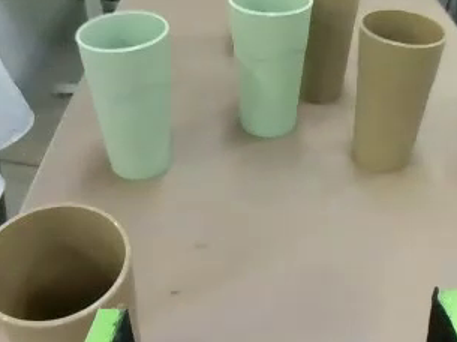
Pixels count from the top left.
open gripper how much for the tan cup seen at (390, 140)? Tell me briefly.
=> For the tan cup seen at (390, 140), the width is 7 cm.
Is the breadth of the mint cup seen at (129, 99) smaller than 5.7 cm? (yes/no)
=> no
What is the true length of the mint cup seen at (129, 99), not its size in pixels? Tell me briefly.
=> The maximum extent of the mint cup seen at (129, 99) is roughly 17 cm.
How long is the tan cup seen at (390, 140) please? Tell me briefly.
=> The longest side of the tan cup seen at (390, 140) is approximately 17 cm.
